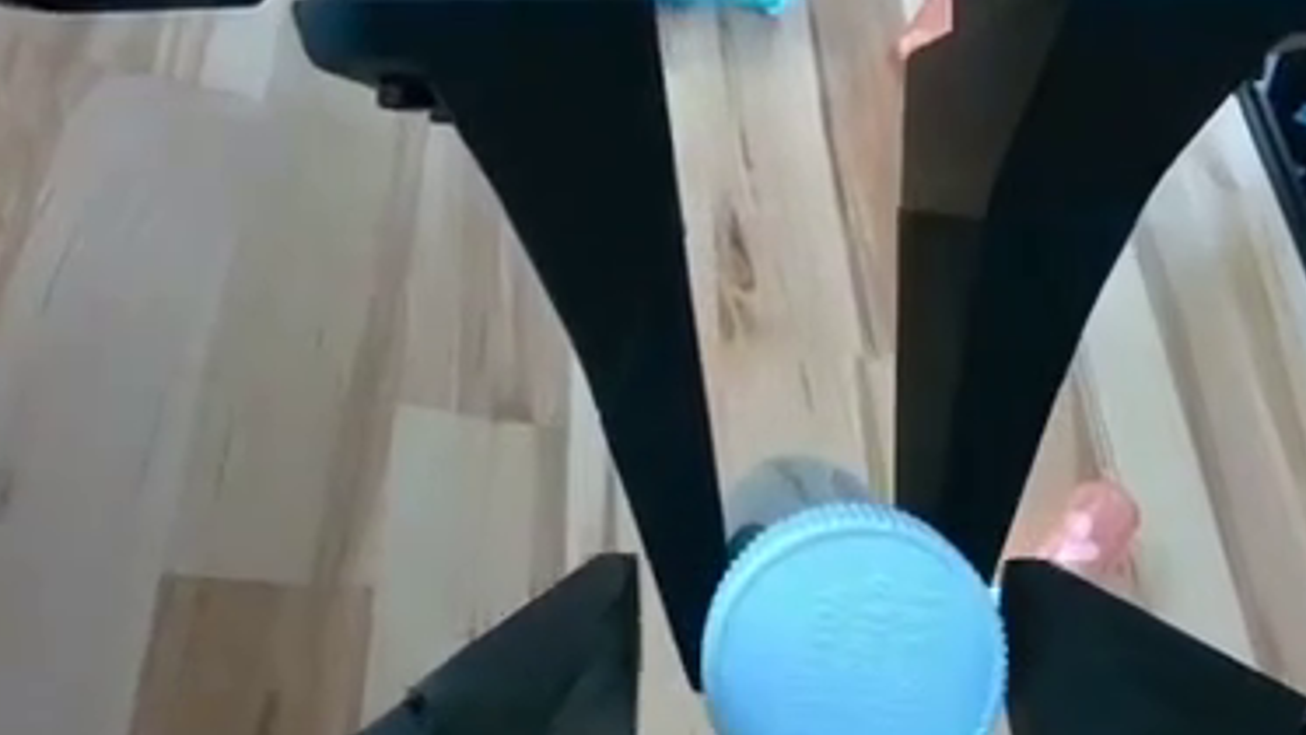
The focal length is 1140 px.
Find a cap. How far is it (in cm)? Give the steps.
Position in the image: (856, 663)
Endpoints: (702, 661), (1003, 661)
Apparent size = 1003 − 702 = 301 px
Actual size ≈ 2.6 cm
Distance = focal length × actual size ÷ apparent size = 1140 × 2.6 ÷ 301 = 9.8 cm
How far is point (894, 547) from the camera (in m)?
0.097
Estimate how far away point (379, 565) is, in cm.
25.7
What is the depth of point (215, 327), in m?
0.268
